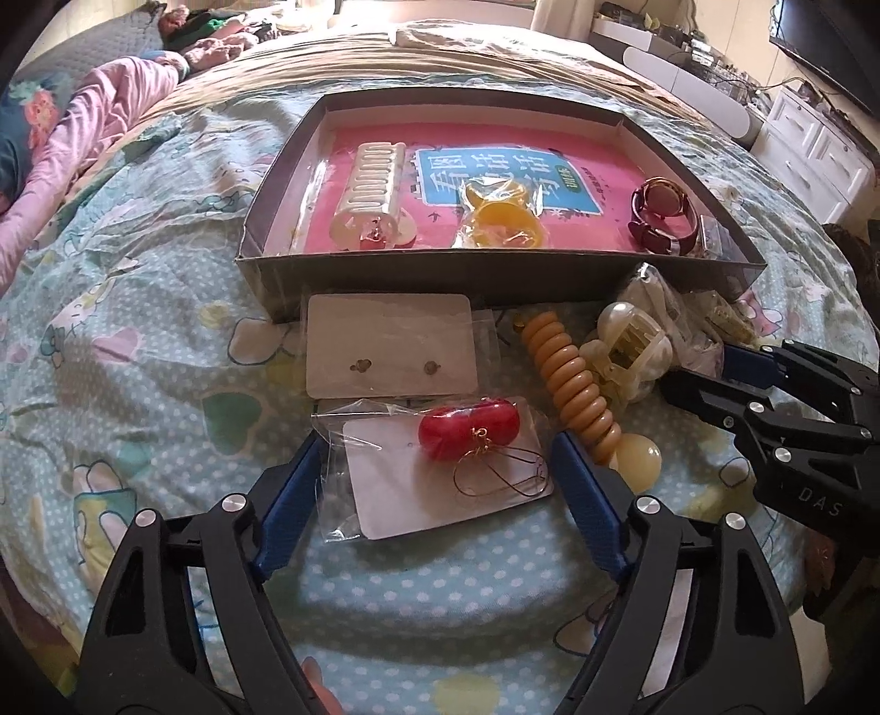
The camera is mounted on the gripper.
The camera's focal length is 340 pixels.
**How long is the blank earring card at pixel x=411, y=344 please? Measure in centimeters.**
about 6.4 cm

